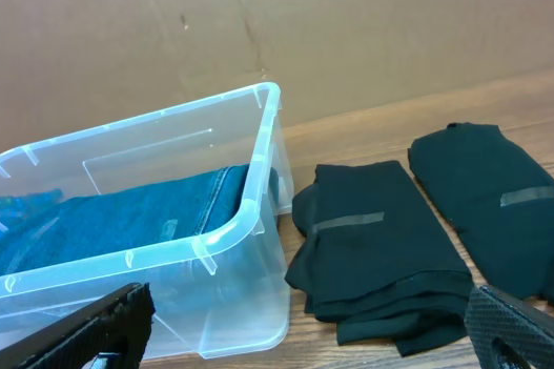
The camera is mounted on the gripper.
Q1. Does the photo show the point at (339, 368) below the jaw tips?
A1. yes

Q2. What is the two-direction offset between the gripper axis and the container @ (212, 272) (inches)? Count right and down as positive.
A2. [-2.3, 2.6]

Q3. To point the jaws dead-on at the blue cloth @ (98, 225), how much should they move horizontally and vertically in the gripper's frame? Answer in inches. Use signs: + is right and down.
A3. [-8.6, 4.7]

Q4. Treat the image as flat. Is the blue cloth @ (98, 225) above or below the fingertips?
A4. above

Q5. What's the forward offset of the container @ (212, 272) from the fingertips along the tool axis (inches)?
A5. 3.6

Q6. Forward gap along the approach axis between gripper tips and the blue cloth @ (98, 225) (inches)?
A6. 8.8

